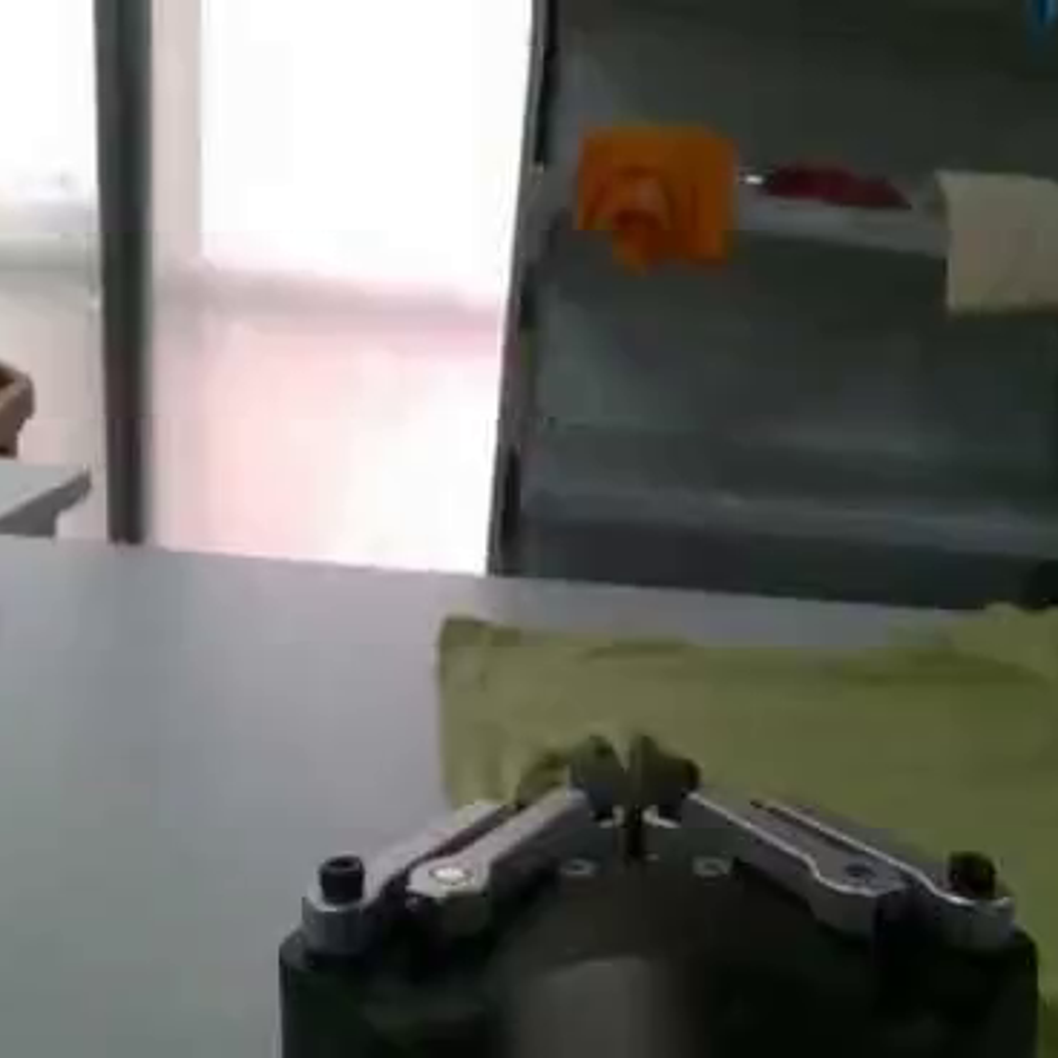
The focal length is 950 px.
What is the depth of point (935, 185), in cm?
112.8
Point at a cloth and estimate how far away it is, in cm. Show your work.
Position in the image: (659, 171)
Edge pixels: (576, 198), (731, 198)
Size in the image = 731 - 576 = 155 px
Actual size ~ 17.8 cm
Depth = focal length * actual size / size in the image = 950 * 17.8 / 155 = 109.1 cm
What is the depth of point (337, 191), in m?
1.617
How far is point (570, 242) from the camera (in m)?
1.441
